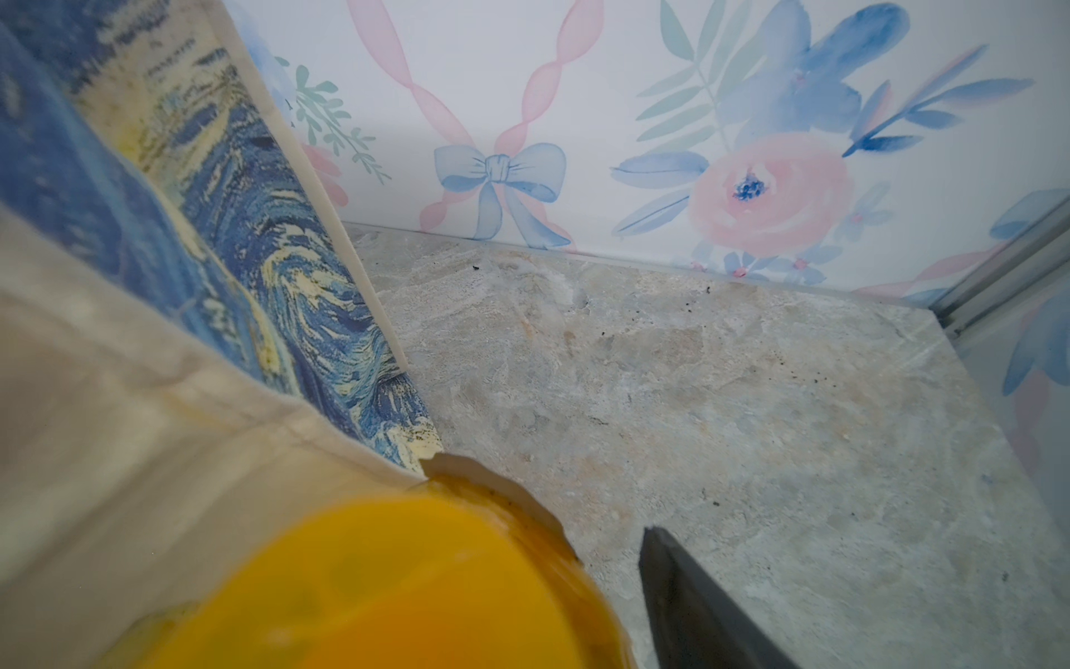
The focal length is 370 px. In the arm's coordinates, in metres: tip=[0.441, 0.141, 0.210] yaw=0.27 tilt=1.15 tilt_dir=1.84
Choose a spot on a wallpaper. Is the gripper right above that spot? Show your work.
Wallpaper: at (804, 142)
Where the gripper would land: (511, 617)
Error right in the image ~ 0.254 m
Error up in the image ~ 0.314 m
Image right, in the arm's axes = (cos(yaw), sin(yaw)) = (cos(0.27), sin(0.27)) = (0.964, 0.267)
Image up, in the arm's axes = (-sin(yaw), cos(yaw)) = (-0.267, 0.964)
Move = error right * image right + error up * image up = 0.254 * (0.964, 0.267) + 0.314 * (-0.267, 0.964) = (0.161, 0.371) m
New position = tip + move = (0.441, 0.141) + (0.161, 0.371) = (0.602, 0.512) m
Length of the move = sqrt(0.161**2 + 0.371**2) = 0.404 m
Lined up (within 0.02 m)? 0.404 >= 0.02, so no
